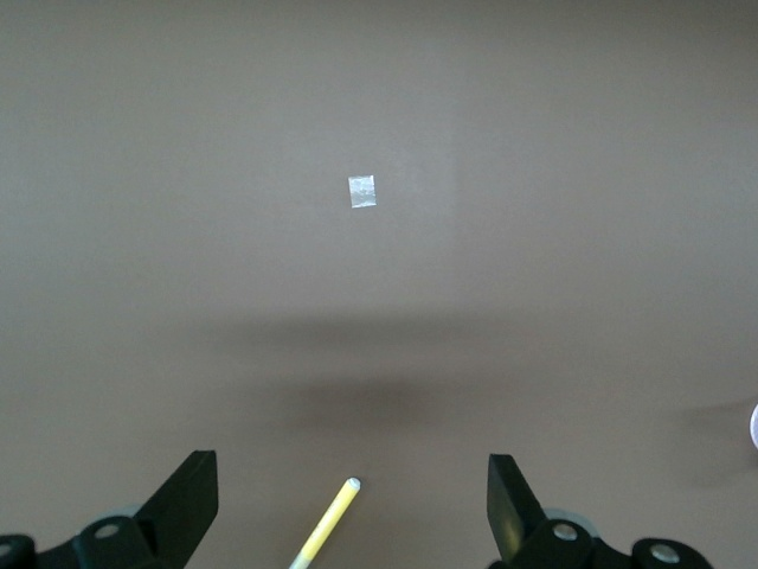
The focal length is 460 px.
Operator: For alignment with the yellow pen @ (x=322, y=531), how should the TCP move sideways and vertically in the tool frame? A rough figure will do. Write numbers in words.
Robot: five centimetres to the left and twenty-two centimetres down
